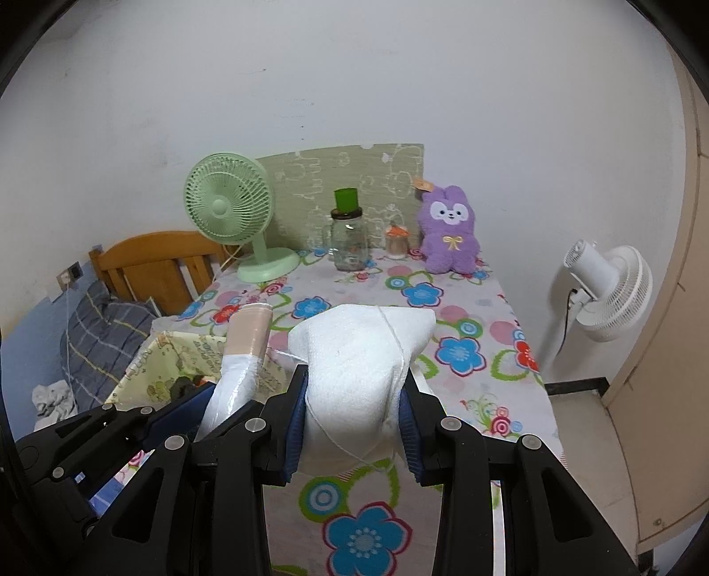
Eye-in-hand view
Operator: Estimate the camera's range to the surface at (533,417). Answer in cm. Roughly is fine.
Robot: 27 cm.
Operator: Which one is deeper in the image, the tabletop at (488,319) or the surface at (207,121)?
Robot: The surface at (207,121).
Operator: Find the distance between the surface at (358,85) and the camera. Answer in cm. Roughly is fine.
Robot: 50 cm.
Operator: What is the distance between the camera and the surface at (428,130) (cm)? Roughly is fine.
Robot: 54 cm.
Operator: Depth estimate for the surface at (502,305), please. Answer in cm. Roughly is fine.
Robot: 47 cm.
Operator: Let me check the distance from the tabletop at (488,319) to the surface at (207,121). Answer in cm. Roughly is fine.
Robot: 87 cm.
